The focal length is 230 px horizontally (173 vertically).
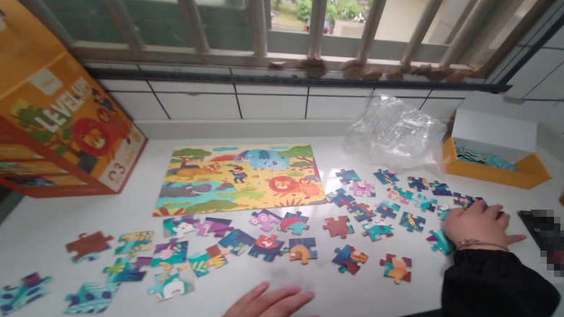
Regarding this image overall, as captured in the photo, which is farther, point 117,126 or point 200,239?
point 117,126

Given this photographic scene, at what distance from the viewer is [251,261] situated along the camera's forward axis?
0.35 m

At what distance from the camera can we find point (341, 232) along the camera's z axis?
1.250 ft

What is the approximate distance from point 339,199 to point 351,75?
34.5 centimetres

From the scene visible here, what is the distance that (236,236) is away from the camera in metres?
0.38

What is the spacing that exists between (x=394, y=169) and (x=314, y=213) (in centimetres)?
25.2

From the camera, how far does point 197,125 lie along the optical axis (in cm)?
60.0

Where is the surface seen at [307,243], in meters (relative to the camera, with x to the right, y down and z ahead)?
(0.042, 0.192, 0.368)

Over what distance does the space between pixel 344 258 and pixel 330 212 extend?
115 mm

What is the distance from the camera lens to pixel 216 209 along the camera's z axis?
43.2 centimetres

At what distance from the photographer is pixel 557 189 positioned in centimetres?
45.8

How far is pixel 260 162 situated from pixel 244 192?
0.11 metres

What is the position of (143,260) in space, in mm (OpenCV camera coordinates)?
(-202, 203, 356)

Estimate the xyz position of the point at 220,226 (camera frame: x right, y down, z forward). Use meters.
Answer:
(-0.104, 0.157, 0.402)

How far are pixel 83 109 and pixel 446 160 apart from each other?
2.327ft

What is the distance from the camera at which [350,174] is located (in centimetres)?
50.6

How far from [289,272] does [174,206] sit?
25.7 cm

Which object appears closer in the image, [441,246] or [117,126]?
[441,246]

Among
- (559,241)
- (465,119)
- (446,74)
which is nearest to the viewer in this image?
(559,241)

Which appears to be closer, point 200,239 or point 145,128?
point 200,239

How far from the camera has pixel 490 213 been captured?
364 mm

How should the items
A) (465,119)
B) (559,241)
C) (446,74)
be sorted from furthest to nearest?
(465,119)
(446,74)
(559,241)

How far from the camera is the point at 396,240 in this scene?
1.195 feet
